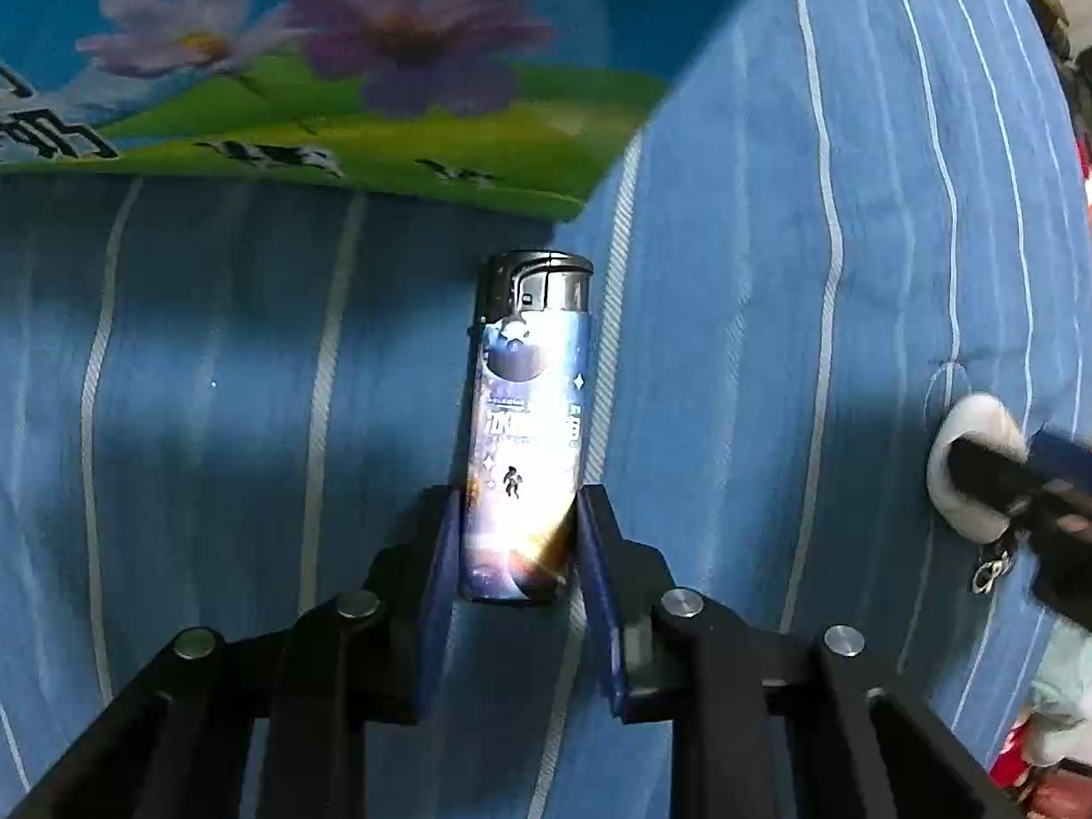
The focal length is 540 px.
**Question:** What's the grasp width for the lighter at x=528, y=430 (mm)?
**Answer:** 26 mm

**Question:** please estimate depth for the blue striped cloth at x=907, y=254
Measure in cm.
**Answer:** 16.0 cm

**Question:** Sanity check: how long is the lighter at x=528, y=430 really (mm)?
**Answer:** 81 mm

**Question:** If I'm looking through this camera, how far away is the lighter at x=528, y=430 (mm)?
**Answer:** 116 mm

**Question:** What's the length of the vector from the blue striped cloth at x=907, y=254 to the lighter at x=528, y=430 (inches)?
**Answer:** 6.3 in

